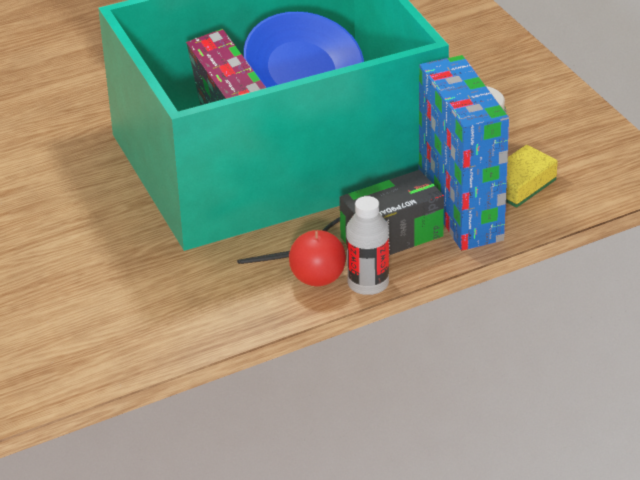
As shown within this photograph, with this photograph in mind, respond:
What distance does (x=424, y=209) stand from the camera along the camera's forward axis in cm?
265.1

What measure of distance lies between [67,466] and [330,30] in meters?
0.916

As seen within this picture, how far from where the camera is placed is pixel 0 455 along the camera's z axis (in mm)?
2426

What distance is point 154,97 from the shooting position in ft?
8.551

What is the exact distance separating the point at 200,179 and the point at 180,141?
0.074m

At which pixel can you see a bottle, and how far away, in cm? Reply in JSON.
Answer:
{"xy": [367, 248], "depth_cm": 255.8}

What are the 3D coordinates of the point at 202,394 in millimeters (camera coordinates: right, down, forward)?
(-202, 266, 3395)

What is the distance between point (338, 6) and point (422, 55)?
29.9 centimetres

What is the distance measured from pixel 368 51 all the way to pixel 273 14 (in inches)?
6.15

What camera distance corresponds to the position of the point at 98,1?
319.5 centimetres

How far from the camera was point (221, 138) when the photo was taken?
2603 millimetres

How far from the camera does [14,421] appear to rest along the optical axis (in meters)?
2.438

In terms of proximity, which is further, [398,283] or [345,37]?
[345,37]

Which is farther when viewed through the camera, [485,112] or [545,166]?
[545,166]

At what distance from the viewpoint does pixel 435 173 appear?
2.702 meters

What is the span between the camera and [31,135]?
2.910 m

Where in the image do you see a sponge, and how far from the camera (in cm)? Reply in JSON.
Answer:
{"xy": [528, 174], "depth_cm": 274.4}

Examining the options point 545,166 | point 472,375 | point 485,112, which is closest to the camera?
point 485,112

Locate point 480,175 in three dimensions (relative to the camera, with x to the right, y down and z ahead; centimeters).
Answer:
(21.2, -8.5, 260.3)
